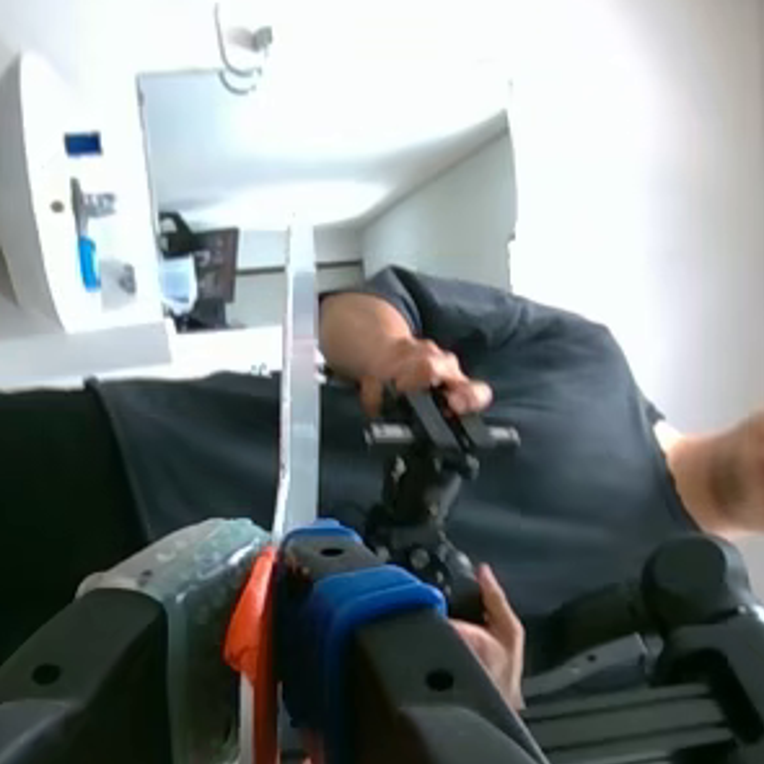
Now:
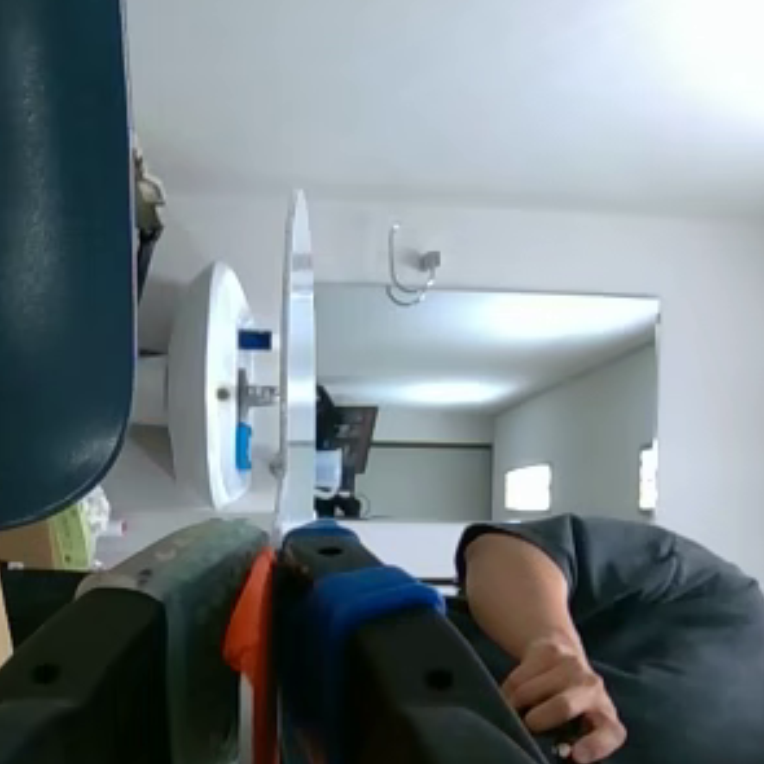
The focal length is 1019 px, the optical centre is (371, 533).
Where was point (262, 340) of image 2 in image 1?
[91, 142]
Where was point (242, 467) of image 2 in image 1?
[90, 285]
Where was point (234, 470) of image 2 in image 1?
[82, 288]
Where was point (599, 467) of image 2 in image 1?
[467, 263]
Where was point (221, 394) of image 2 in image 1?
[55, 208]
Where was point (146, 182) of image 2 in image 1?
out of view
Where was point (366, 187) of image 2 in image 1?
out of view
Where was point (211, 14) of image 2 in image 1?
out of view
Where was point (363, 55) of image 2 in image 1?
out of view
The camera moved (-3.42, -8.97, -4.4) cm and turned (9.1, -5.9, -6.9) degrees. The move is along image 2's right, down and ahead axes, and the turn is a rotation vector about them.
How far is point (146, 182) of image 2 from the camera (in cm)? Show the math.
Match in image 1: out of view, so can't triangulate
Depth ≈ 216.7 cm
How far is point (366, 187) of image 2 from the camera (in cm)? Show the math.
Match in image 1: out of view, so can't triangulate
Depth ≈ 250.8 cm
